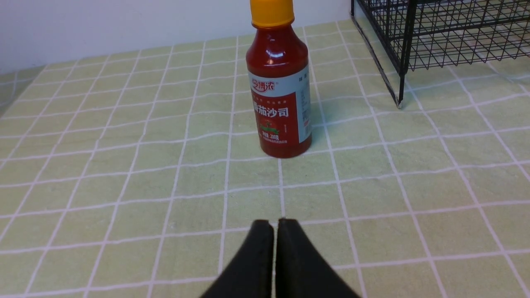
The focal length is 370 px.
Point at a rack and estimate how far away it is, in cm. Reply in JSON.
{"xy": [455, 20], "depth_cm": 49.8}
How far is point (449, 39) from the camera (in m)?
0.467
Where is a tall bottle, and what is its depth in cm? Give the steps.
Location: (276, 54)
Edges: (249, 80), (308, 76)
Apparent size = √((308 − 249)² + (80 − 76)²) = 59 px
Physical size ≈ 4.8 cm
Distance from the camera = focal length × physical size / apparent size = 370 × 4.8 / 59 = 30.1 cm
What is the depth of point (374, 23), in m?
0.423
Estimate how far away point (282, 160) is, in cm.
34.6
